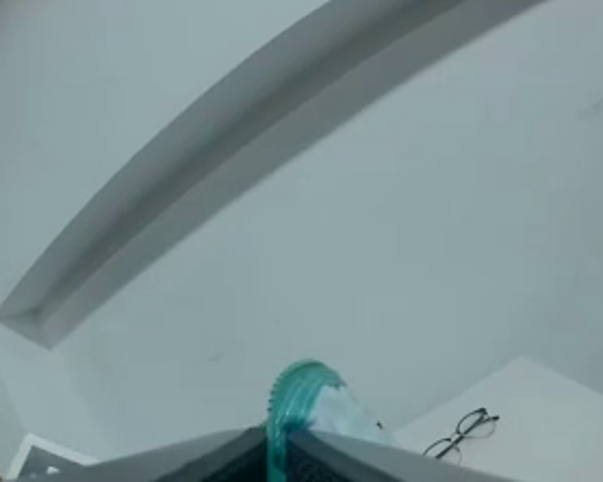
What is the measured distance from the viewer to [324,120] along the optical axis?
0.695 meters

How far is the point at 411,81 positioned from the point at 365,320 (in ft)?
1.676

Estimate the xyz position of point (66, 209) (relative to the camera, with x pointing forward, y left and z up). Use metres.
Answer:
(0.666, 0.551, 0.082)

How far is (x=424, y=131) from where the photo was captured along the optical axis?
0.647 metres

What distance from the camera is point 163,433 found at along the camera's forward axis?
0.749m

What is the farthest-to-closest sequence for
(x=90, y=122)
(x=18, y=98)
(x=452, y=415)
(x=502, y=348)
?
1. (x=18, y=98)
2. (x=90, y=122)
3. (x=502, y=348)
4. (x=452, y=415)

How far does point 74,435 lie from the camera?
76.8cm

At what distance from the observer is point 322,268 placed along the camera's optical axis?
0.678 metres

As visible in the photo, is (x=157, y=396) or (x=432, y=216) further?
(x=157, y=396)

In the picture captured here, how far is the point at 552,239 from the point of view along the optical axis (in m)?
0.578

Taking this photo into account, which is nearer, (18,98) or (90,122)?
(90,122)

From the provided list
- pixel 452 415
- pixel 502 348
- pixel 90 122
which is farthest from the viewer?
pixel 90 122

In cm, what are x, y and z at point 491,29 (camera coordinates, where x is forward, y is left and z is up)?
(62.0, -42.4, 47.3)

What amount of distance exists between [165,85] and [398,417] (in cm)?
84.0

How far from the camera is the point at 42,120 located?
2.341 feet

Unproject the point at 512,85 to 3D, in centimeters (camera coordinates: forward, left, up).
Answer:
(60.7, -44.7, 33.1)

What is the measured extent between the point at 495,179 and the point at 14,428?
4.598ft

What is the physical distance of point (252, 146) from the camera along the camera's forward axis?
0.729 m

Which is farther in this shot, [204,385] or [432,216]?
[204,385]

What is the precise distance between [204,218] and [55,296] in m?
0.597

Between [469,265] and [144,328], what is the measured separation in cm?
77.6

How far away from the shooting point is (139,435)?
768 mm

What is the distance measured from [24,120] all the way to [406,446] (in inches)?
47.66
